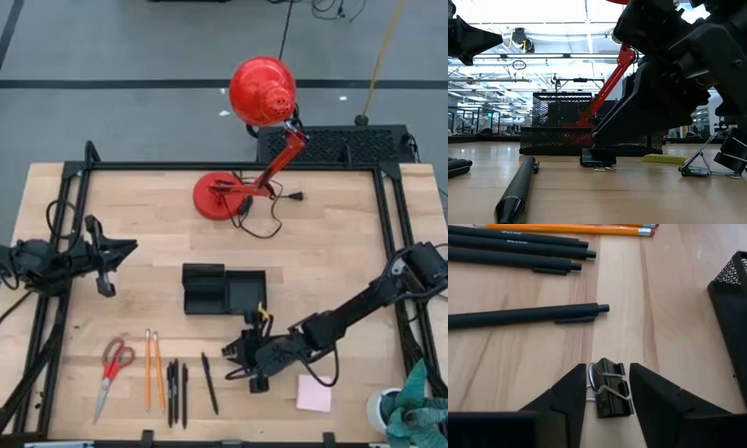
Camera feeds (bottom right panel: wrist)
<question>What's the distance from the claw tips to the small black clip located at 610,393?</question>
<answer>about 0.019 meters</answer>
